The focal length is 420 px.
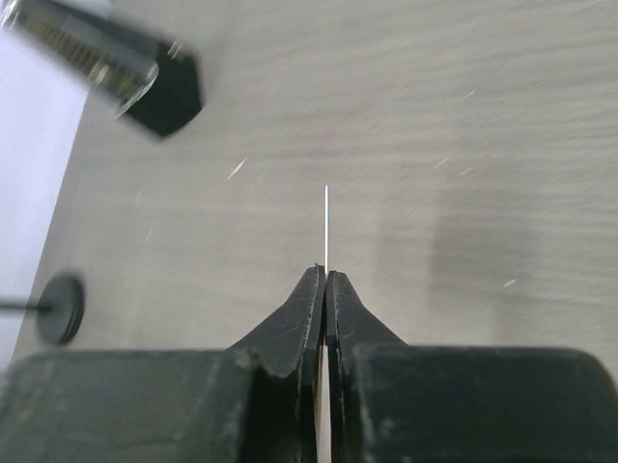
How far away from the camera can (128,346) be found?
0.514 meters

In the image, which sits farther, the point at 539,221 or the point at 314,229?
the point at 314,229

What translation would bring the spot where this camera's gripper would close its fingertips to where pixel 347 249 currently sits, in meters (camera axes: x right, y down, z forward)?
(0.028, -0.002, 0.213)

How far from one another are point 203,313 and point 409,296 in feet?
0.767

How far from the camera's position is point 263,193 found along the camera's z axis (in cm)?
43.7

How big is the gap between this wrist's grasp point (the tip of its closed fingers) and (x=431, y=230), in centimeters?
19.5

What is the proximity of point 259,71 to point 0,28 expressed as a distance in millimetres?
477

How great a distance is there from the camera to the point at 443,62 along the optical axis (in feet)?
1.135

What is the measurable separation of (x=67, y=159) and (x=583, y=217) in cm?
77.4

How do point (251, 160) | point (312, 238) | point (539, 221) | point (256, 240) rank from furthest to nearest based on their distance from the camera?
point (251, 160) → point (256, 240) → point (312, 238) → point (539, 221)

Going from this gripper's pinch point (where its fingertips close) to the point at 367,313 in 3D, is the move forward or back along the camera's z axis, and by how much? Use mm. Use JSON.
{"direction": "back", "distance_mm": 49}

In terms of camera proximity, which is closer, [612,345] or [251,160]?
[612,345]

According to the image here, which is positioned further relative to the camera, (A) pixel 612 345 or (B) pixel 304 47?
(B) pixel 304 47

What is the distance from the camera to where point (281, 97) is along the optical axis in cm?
45.3

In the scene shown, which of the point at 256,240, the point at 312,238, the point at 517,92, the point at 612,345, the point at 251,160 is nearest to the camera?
the point at 612,345

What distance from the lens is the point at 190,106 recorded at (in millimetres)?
526

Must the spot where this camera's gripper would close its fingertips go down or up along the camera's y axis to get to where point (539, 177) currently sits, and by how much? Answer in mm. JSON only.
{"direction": "up", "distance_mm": 56}

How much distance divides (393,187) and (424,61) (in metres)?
0.115

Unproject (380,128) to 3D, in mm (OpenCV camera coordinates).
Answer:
(64, -92, 369)

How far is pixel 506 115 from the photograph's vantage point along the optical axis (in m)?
0.305

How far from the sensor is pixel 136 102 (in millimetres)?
510

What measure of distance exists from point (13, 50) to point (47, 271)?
35.5 cm

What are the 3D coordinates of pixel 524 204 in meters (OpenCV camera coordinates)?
(0.152, -0.019, 0.284)

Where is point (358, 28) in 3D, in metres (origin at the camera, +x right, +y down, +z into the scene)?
(0.050, -0.201, 0.410)

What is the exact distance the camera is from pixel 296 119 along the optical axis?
43.3 centimetres

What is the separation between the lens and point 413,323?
0.313 meters

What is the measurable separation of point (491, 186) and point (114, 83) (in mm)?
430
